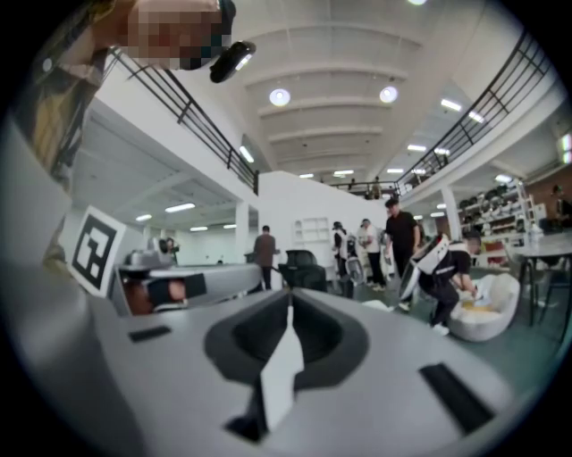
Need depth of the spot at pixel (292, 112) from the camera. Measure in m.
The camera is 4.3 m from the spot at pixel (292, 112).
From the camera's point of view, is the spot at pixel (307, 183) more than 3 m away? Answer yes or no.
yes
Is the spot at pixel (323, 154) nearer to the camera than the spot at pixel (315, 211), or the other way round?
the spot at pixel (315, 211)
